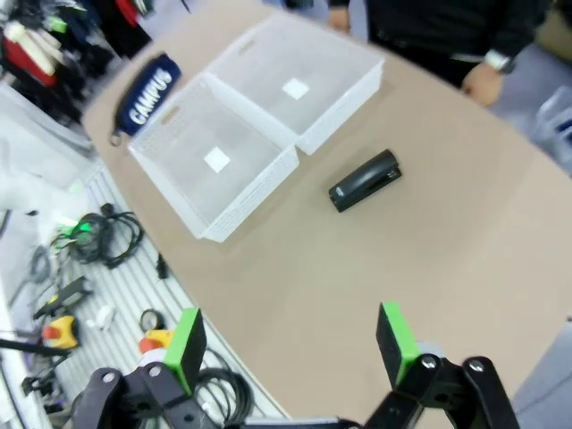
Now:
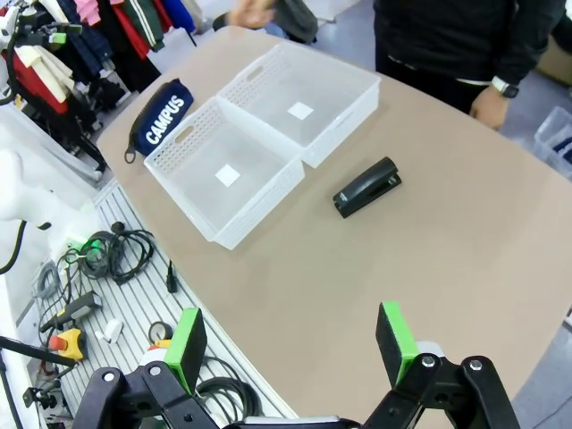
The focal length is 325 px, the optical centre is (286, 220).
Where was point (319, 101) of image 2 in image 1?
[316, 79]
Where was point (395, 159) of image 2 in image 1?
[396, 152]
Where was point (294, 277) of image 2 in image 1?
[287, 275]
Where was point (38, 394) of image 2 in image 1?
[36, 384]
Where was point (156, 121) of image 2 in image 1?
[142, 100]
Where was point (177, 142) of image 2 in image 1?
[163, 124]
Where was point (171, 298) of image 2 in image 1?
[161, 285]
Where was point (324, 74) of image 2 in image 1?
[322, 50]
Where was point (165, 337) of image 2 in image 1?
[157, 325]
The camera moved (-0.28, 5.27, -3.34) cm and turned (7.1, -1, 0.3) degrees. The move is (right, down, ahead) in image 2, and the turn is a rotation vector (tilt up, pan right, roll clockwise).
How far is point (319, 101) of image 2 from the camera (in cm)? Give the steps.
In image 1: (316, 79)
Lens distortion: too large to triangulate
Estimated depth ≈ 66.5 cm
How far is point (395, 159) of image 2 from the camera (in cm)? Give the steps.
In image 1: (396, 152)
Lens distortion: too large to triangulate
Estimated depth ≈ 55.0 cm
